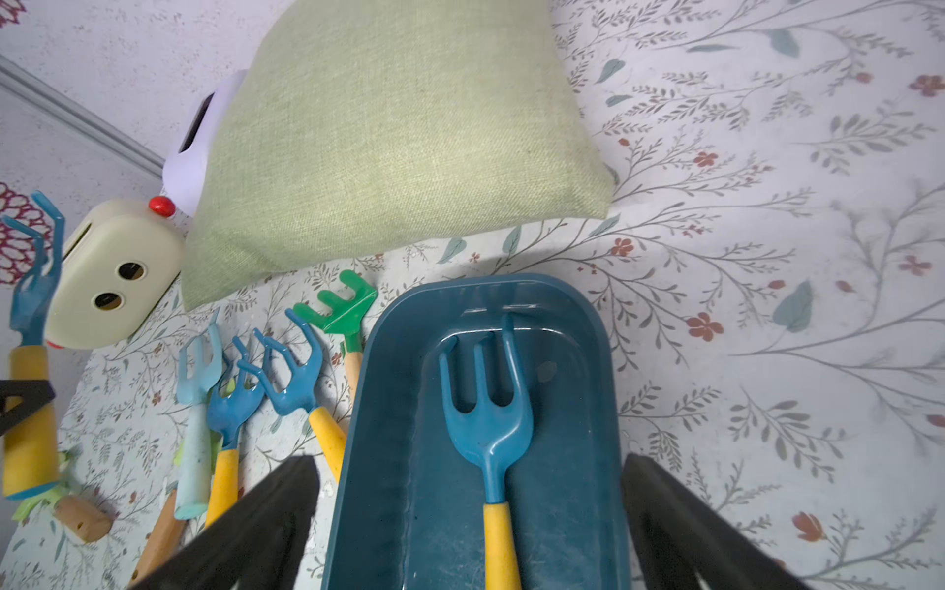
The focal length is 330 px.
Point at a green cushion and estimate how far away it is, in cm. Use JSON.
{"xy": [401, 130], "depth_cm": 23.2}
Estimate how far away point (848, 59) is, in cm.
24.2
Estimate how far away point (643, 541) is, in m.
0.086
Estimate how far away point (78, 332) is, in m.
0.452
